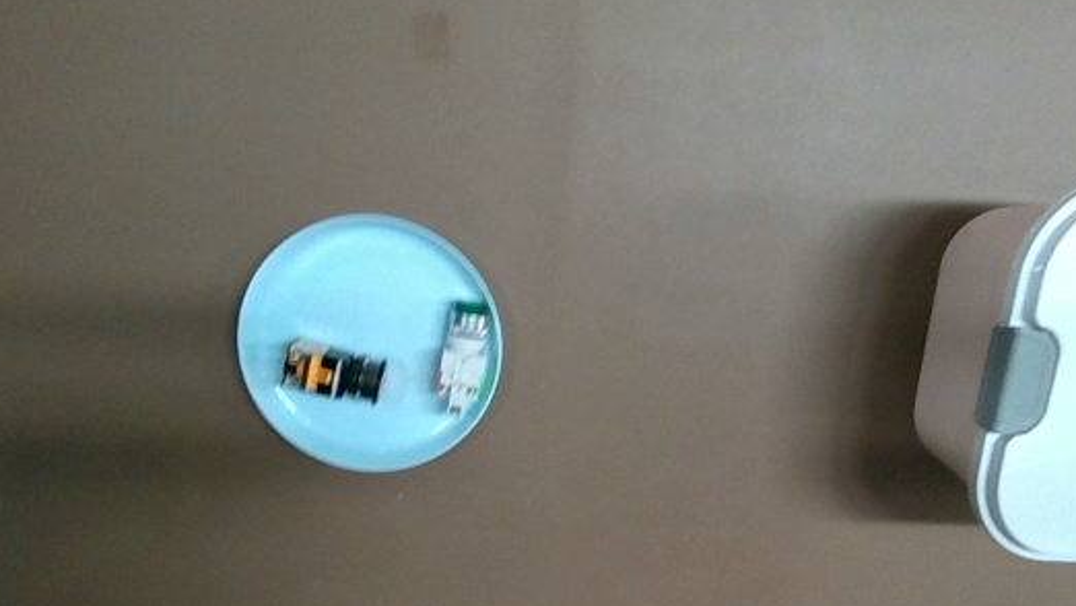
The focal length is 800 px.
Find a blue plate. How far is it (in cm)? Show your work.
Location: (370, 283)
Edge pixels: (238, 343), (501, 343)
Span in pixels = 501 − 238 = 263 px
Physical span ≈ 18.6 cm
Depth = focal length × physical span / span in pixels = 800 × 18.6 / 263 = 56.6 cm
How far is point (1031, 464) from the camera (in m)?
0.484
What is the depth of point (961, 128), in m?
0.574
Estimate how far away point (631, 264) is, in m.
0.582
